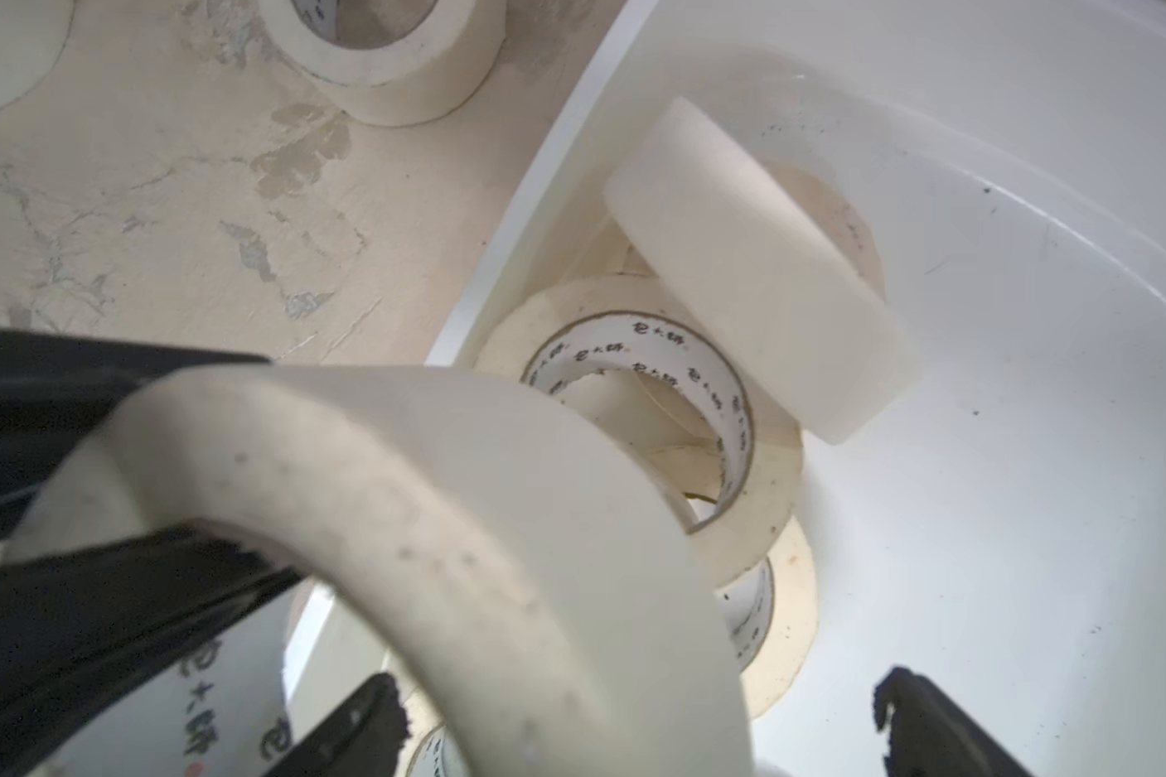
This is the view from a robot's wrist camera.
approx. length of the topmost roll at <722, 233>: 4.1 inches
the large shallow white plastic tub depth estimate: 10.6 inches
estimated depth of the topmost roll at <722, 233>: 6.0 inches
